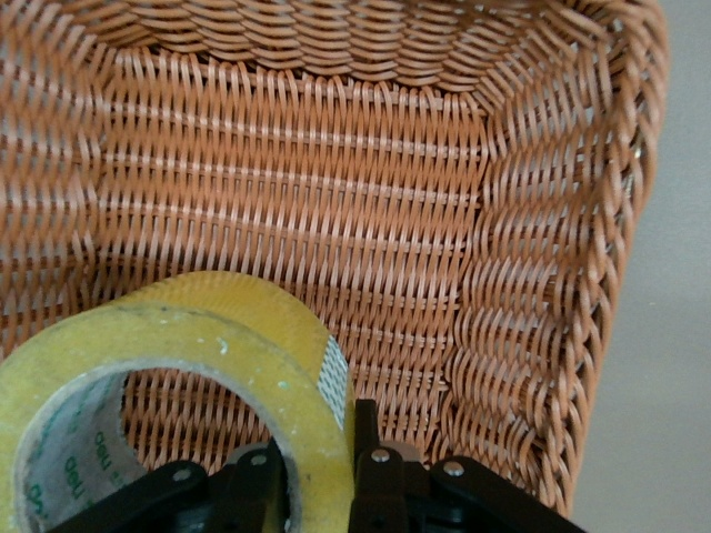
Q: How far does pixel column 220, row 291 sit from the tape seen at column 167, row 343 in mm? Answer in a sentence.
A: The distance separating the tape seen at column 167, row 343 and pixel column 220, row 291 is roughly 28 mm.
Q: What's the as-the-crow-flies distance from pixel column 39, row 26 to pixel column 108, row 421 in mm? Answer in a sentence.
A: The straight-line distance between pixel column 39, row 26 and pixel column 108, row 421 is 149 mm.
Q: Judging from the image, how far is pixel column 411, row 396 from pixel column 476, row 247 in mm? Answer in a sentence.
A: A string stretched from pixel column 411, row 396 to pixel column 476, row 247 would measure 79 mm.
